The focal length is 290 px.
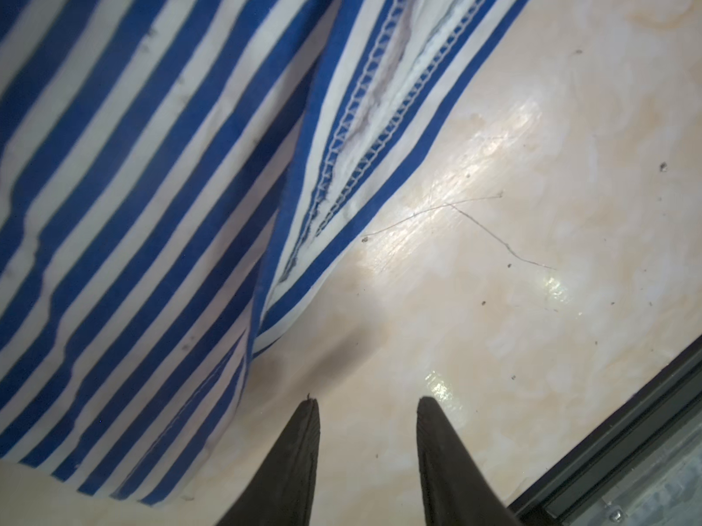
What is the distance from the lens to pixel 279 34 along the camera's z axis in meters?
0.075

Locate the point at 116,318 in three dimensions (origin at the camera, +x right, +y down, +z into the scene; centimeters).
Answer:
(-7.0, 1.5, 9.2)

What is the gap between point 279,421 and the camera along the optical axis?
119mm

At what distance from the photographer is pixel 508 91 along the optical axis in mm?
92

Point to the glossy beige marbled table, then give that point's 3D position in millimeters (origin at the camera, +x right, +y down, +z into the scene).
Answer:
(578,136), at (83, -43, 103)

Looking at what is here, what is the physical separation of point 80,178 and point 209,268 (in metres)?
0.037

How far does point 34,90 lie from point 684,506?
1.433ft

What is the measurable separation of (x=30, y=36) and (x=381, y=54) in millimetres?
80

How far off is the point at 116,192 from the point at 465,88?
104 millimetres

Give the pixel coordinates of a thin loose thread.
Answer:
(454,207)

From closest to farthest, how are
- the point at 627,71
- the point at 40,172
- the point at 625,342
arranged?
1. the point at 40,172
2. the point at 627,71
3. the point at 625,342

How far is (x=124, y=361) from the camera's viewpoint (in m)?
0.098

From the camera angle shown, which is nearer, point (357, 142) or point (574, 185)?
point (357, 142)

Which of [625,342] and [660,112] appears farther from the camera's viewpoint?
[625,342]

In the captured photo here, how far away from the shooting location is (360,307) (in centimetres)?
10.9

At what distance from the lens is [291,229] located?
8.7 cm

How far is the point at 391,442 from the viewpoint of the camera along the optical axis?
0.138 meters

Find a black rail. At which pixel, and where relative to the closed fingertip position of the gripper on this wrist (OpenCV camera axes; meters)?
(669,410), offset (0.202, 0.040, 0.087)

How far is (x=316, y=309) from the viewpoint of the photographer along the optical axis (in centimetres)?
10.5

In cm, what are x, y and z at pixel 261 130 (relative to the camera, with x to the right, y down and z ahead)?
(-2.5, -3.5, 8.2)
